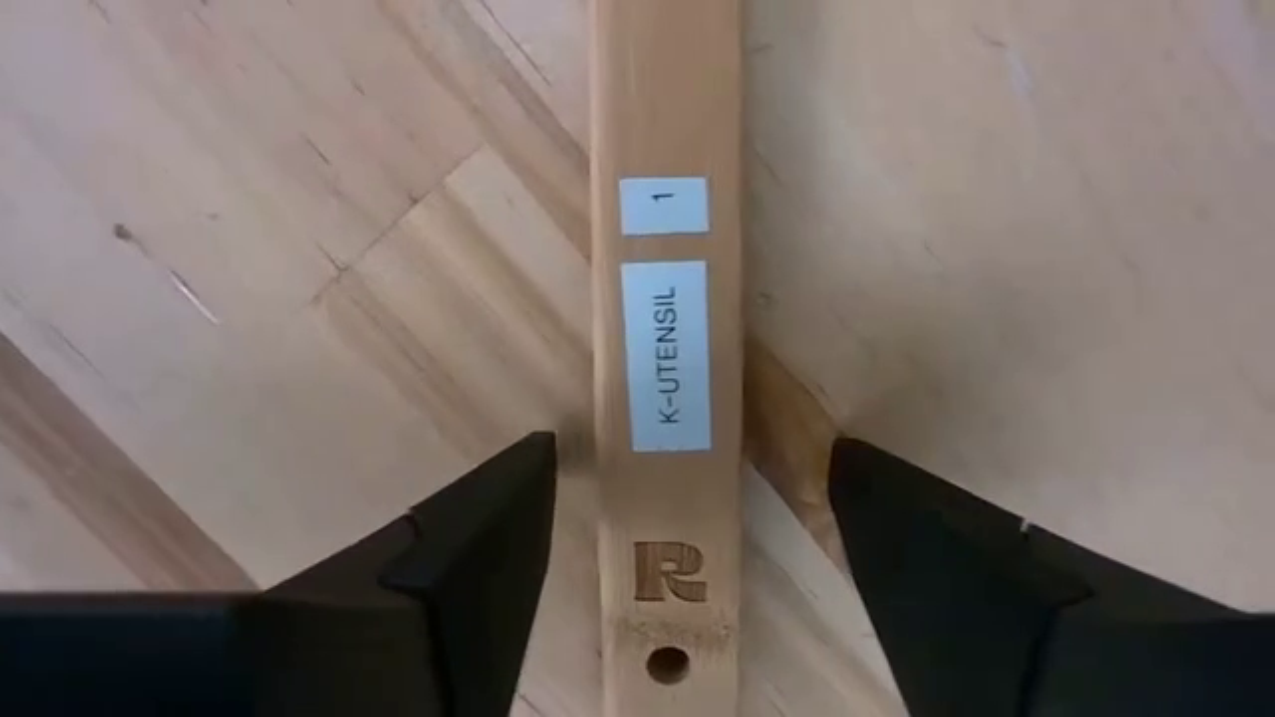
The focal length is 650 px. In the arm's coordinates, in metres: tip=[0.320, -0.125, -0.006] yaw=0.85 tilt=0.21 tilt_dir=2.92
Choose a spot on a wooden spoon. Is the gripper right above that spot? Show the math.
Wooden spoon: at (668, 238)
Spot straight below the gripper: (701, 476)
Error right in the picture ~ -0.005 m
Error up in the picture ~ 0.039 m
Picture right, in the arm's axes = (cos(yaw), sin(yaw)) = (cos(0.85), sin(0.85)) = (0.660, 0.751)
Picture up, in the arm's axes = (-sin(yaw), cos(yaw)) = (-0.751, 0.660)
Move = error right * picture right + error up * picture up = -0.005 * (0.660, 0.751) + 0.039 * (-0.751, 0.660) = (-0.033, 0.022) m
Target = tip + move = (0.320, -0.125) + (-0.033, 0.022) = (0.287, -0.103) m
Distance to move = sqrt((-0.033)**2 + 0.022**2) = 0.040 m
Lined up (within 0.02 m)? 0.040 >= 0.02, so no
